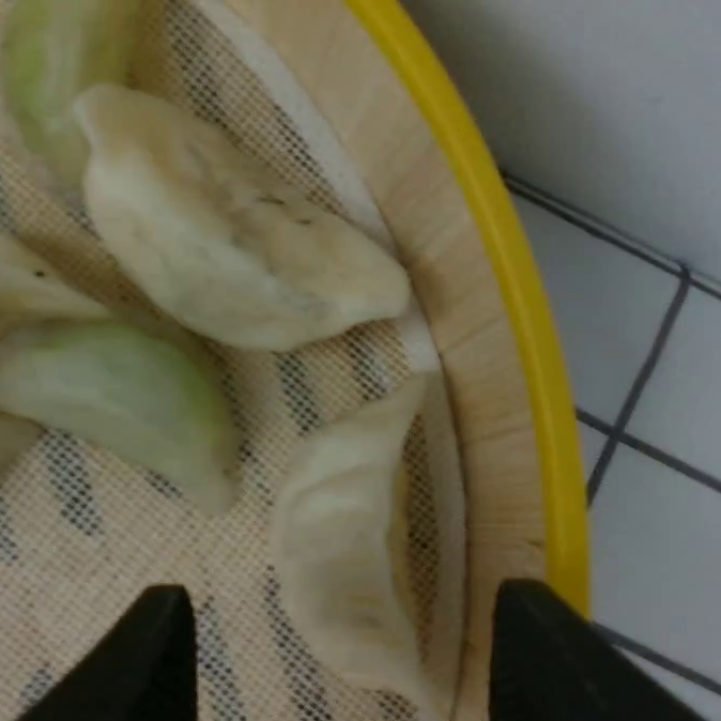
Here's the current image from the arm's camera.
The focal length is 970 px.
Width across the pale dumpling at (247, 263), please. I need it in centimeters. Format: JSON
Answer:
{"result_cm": 3.2}
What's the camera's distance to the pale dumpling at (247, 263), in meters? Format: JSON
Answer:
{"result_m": 0.153}
